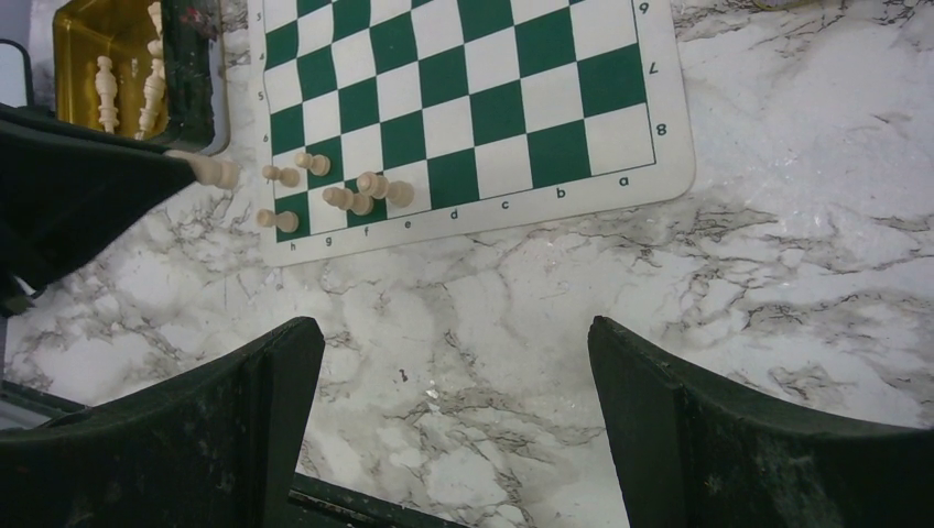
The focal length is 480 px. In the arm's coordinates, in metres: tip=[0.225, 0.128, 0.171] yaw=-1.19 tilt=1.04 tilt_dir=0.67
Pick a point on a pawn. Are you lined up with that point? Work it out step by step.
Pawn: at (351, 202)
Going straight down, the gripper lands at: (574, 320)
Offset right in the image: about -0.148 m
Offset up in the image: about 0.082 m
Image right, in the arm's axes = (cos(yaw), sin(yaw)) = (cos(-1.19), sin(-1.19)) = (0.372, -0.928)
Image up, in the arm's axes = (-sin(yaw), cos(yaw)) = (0.928, 0.372)
Move = offset right * image right + offset up * image up = -0.148 * (0.372, -0.928) + 0.082 * (0.928, 0.372) = (0.021, 0.168) m
Target = tip + move = (0.225, 0.128) + (0.021, 0.168) = (0.246, 0.296) m
Distance to move = sqrt(0.021^2 + 0.168^2) = 0.169 m
Lined up (within 0.02 m)? 0.169 >= 0.02, so no
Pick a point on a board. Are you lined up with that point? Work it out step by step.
Board: at (503, 101)
Going straight down, the gripper lands at: (574, 320)
Offset right in the image: about -0.041 m
Offset up in the image: about 0.143 m
Image right, in the arm's axes = (cos(yaw), sin(yaw)) = (cos(-1.19), sin(-1.19)) = (0.372, -0.928)
Image up, in the arm's axes = (-sin(yaw), cos(yaw)) = (0.928, 0.372)
Move = offset right * image right + offset up * image up = -0.041 * (0.372, -0.928) + 0.143 * (0.928, 0.372) = (0.117, 0.091) m
Target = tip + move = (0.225, 0.128) + (0.117, 0.091) = (0.342, 0.219) m
Distance to move = sqrt(0.117^2 + 0.091^2) = 0.148 m
Lined up (within 0.02 m)? 0.148 >= 0.02, so no
